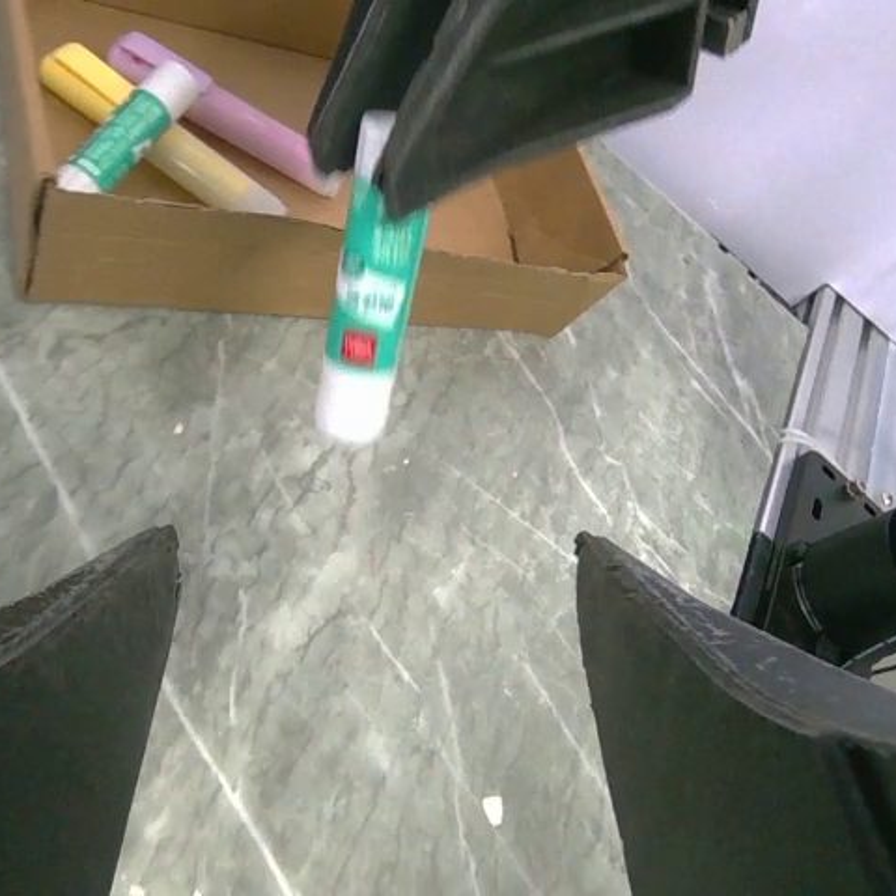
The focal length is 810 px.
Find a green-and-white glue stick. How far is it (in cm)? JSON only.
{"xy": [368, 308], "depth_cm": 19.0}
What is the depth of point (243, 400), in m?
0.32
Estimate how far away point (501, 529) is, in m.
0.35
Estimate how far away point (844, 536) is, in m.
0.39
